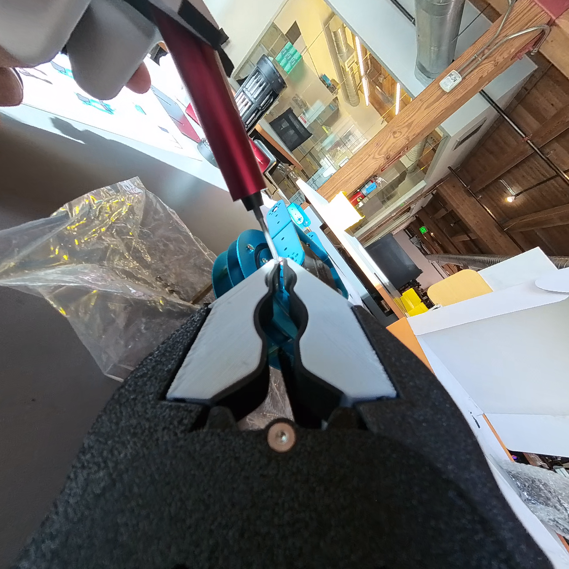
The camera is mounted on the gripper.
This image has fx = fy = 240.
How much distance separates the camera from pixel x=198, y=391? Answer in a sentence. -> The depth is 2.5 in.
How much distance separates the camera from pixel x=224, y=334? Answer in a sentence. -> The depth is 3.2 in.
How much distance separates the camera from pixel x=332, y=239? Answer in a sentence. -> The depth is 58.2 in.
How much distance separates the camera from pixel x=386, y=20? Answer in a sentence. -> The depth is 135.7 in.
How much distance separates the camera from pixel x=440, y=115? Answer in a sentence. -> The depth is 86.0 in.
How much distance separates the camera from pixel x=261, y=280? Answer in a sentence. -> The depth is 4.4 in.
